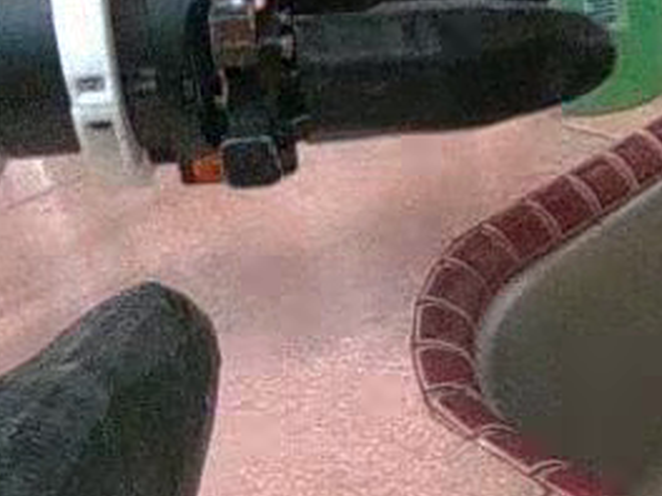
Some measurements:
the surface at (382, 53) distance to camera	21.9 centimeters
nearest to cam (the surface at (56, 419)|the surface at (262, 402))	the surface at (56, 419)
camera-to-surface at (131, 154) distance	23.2 centimeters
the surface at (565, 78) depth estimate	23.0 centimeters
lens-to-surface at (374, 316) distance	29.5 centimeters
